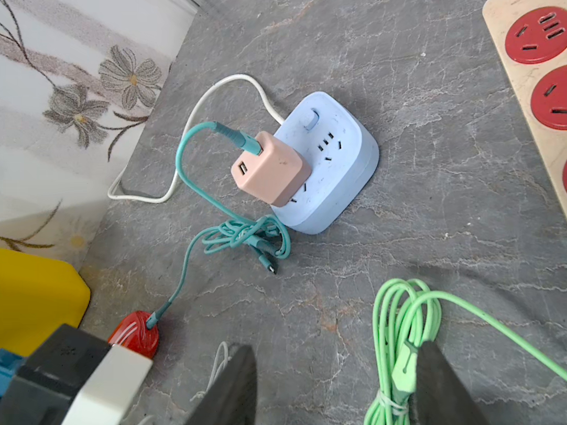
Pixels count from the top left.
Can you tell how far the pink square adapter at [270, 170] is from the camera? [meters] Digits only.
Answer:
0.256
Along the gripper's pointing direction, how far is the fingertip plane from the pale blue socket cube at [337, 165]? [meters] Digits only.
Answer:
0.179
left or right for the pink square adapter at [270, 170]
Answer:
left
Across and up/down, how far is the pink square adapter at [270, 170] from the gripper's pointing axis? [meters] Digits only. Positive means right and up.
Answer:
[-0.044, -0.029]
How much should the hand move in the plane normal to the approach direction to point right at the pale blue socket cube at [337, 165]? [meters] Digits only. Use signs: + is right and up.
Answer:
[+0.005, -0.032]
